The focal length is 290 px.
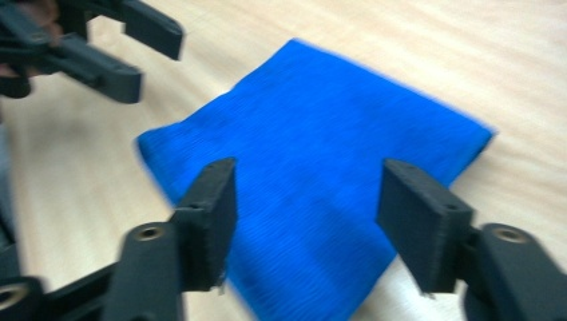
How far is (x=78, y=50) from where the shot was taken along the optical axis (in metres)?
0.148

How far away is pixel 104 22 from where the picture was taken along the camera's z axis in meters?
0.373

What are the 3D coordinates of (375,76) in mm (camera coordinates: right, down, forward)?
(59, -53, 185)

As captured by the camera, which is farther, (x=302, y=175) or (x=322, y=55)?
(x=322, y=55)

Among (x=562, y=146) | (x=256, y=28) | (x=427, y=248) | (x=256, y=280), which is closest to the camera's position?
(x=427, y=248)

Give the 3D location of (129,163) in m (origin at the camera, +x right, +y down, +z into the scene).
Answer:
(-0.114, 0.003, 0.215)

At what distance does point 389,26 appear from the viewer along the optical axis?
249mm

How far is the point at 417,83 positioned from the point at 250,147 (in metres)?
0.126

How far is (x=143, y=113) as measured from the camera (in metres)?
0.247

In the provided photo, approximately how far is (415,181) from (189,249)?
0.204 feet

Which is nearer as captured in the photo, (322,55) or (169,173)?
(169,173)

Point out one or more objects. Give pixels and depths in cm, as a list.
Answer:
- cloth [314, 127]: 17.9 cm

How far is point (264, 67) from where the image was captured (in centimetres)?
21.5

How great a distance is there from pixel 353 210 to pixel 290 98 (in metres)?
0.089

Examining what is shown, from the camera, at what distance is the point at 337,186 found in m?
0.153

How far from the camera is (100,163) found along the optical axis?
0.725 feet

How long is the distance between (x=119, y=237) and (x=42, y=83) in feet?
0.802

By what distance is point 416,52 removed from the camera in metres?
0.222
